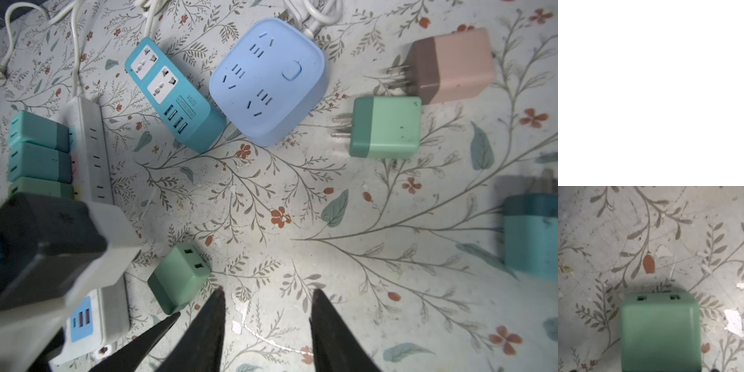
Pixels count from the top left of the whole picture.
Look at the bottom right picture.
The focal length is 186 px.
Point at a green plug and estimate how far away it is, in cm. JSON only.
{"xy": [660, 338], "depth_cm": 9.4}
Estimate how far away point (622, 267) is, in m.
0.114
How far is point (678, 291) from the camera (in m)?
0.113
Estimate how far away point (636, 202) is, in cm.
10.8
